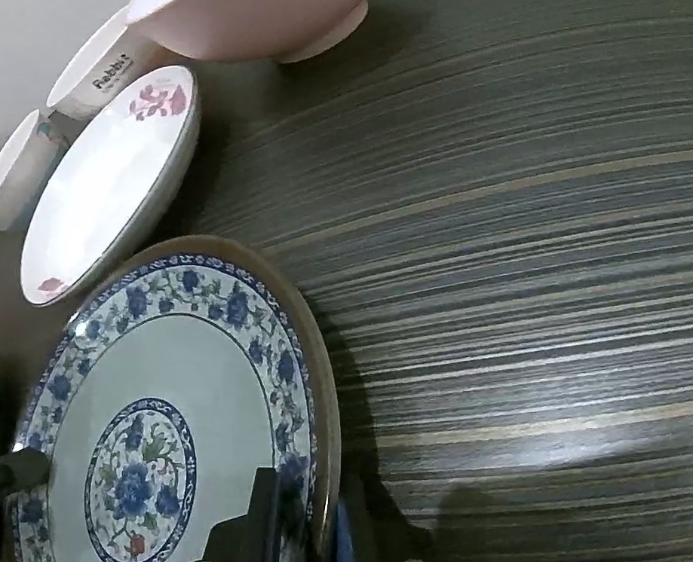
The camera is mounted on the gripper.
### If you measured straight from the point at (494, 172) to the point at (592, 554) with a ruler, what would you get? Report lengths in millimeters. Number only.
120

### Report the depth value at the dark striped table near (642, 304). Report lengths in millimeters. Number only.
110

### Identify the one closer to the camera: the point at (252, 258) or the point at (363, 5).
point at (252, 258)

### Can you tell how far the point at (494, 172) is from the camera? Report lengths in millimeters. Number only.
151

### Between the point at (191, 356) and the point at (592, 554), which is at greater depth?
point at (191, 356)

